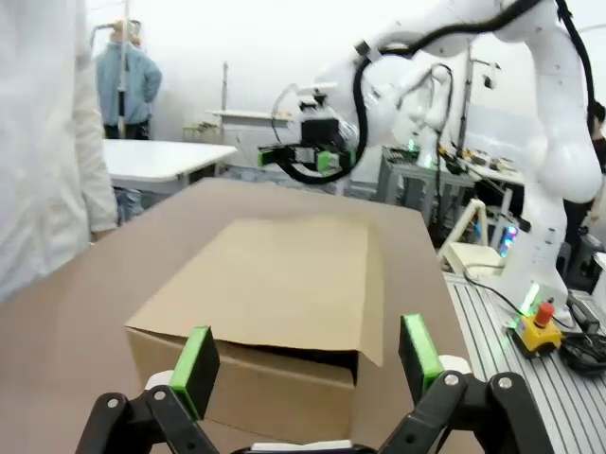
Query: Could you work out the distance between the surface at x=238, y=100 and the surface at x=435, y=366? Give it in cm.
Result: 410.4
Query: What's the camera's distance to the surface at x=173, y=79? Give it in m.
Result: 3.734
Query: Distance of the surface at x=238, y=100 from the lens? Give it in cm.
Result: 379.6
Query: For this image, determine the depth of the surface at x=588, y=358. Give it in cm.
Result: 48.8
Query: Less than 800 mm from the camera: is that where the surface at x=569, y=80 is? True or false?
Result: true
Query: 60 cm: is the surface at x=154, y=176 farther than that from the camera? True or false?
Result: true
